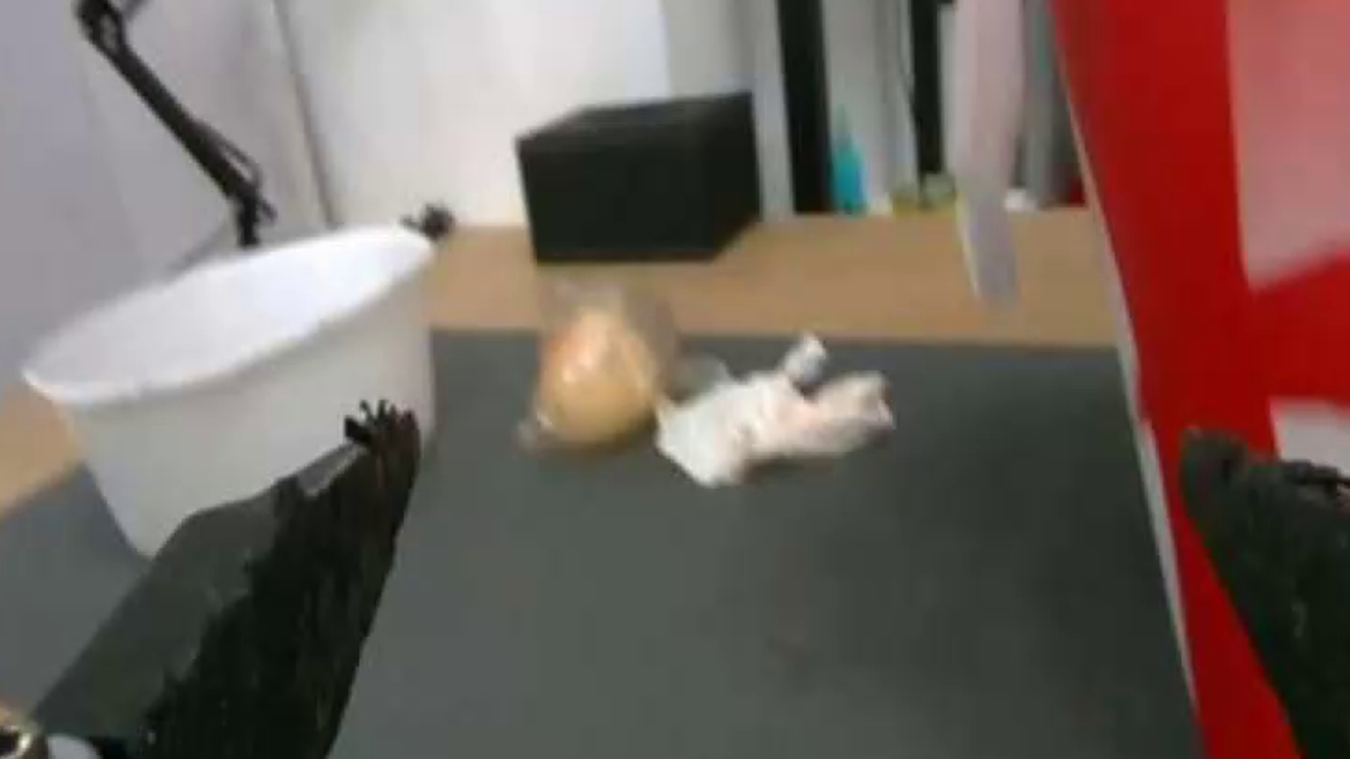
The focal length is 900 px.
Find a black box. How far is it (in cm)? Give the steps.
Position in the image: (643, 178)
Edges: (525, 194), (757, 172)
Size in pixels = sqrt((757 - 525)**2 + (194 - 172)**2) = 233 px
Real size ~ 22.9 cm
Depth = focal length * real size / size in pixels = 900 * 22.9 / 233 = 88.5 cm
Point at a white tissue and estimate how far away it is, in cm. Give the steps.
Position in the image: (754, 419)
Edges: (679, 465), (871, 374)
Size in pixels = sqrt((871 - 679)**2 + (465 - 374)**2) = 212 px
Real size ~ 11.4 cm
Depth = focal length * real size / size in pixels = 900 * 11.4 / 212 = 48.4 cm
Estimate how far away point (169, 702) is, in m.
0.08
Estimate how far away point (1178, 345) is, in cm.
19.8
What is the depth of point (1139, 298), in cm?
20.9
